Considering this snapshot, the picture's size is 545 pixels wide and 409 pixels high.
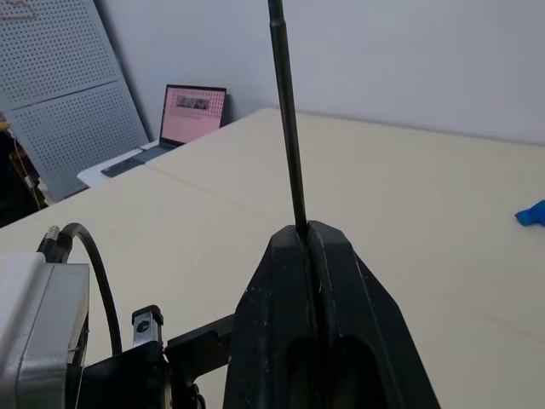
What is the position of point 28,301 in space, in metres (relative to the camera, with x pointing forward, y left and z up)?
(0.096, 0.069, -0.027)

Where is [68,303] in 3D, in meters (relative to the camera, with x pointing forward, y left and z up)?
(0.100, 0.060, -0.029)

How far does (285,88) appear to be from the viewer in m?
0.078

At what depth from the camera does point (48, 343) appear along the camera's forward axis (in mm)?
88

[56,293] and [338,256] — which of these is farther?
[56,293]

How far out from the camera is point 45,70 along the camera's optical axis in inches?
45.71

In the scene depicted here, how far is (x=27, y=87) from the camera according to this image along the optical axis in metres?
1.142

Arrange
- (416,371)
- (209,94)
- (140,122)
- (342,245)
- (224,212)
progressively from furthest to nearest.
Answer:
(140,122)
(209,94)
(224,212)
(342,245)
(416,371)

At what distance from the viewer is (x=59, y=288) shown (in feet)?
0.340

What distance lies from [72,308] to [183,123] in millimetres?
1077

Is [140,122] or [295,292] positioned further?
[140,122]

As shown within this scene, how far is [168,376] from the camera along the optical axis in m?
0.147

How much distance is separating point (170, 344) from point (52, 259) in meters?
0.069

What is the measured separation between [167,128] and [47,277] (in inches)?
44.70

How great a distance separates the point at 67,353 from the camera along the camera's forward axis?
0.088 m

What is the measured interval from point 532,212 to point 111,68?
1.409m

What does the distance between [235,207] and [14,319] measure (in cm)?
44.1

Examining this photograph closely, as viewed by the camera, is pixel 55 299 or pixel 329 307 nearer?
pixel 329 307

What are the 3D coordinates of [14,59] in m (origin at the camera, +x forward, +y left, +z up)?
(1.094, 0.834, 0.487)

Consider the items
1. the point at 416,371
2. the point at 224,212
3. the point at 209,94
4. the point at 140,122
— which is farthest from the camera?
the point at 140,122

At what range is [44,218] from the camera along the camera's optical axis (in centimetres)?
61.0

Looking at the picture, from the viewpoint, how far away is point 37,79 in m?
1.154
